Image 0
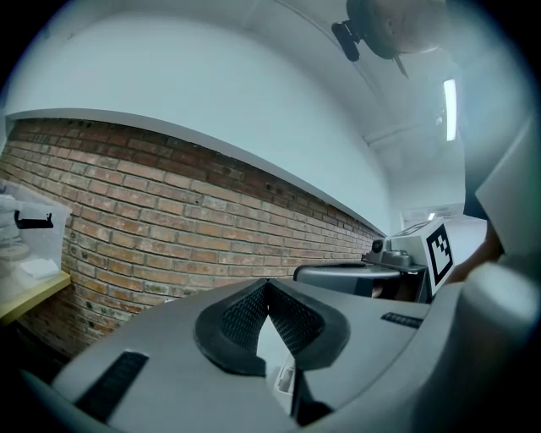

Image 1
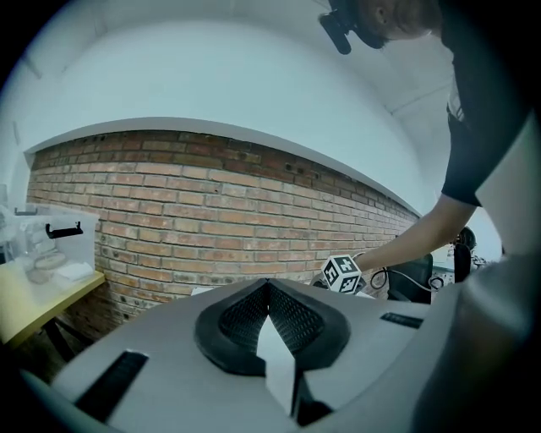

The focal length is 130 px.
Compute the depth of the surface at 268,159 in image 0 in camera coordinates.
About 55 cm from the camera.
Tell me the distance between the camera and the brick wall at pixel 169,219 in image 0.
About 44 cm.
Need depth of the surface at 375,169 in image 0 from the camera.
I'd estimate 167 cm.
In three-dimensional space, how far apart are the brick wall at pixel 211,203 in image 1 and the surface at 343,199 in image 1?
About 79 cm apart.
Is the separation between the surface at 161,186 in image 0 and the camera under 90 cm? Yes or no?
yes
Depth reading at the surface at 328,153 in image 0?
Close to 85 cm.
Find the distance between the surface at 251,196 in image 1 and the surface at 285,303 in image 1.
Around 53 cm, point to point.
